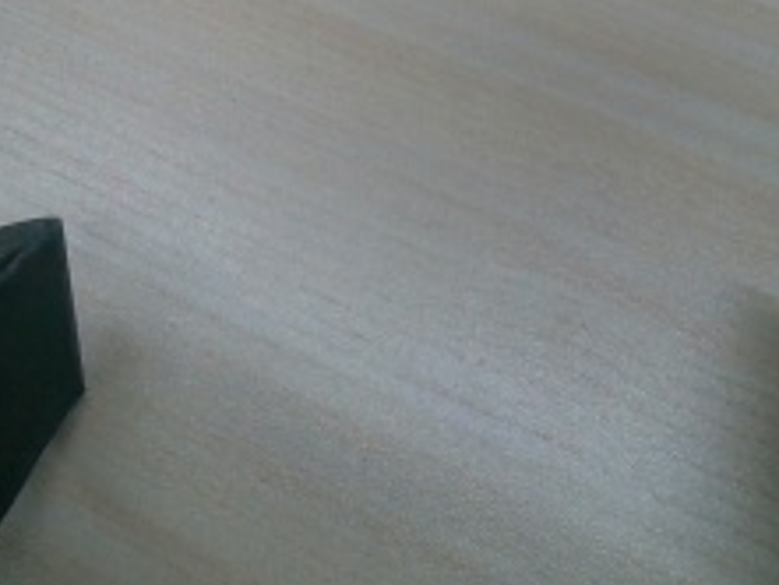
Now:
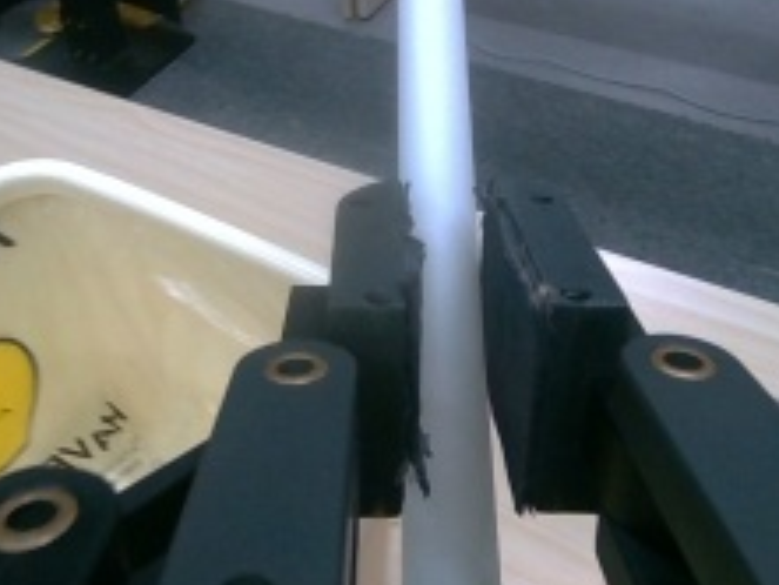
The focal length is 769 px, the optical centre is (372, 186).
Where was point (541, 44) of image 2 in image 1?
out of view
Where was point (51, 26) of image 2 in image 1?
out of view
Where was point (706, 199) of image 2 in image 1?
out of view
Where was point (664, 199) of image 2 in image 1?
out of view
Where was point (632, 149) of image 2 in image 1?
out of view
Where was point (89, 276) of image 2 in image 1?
out of view
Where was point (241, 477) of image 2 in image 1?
on the gripper
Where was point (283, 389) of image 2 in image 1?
on the gripper
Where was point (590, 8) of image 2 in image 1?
out of view
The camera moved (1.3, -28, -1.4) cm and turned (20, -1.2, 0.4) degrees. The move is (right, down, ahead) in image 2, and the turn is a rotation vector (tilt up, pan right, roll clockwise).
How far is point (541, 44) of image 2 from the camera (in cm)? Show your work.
In image 1: out of view, so can't triangulate
Estimated depth ≈ 174.2 cm
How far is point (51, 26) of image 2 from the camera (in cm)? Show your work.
In image 1: out of view, so can't triangulate
Estimated depth ≈ 169.9 cm
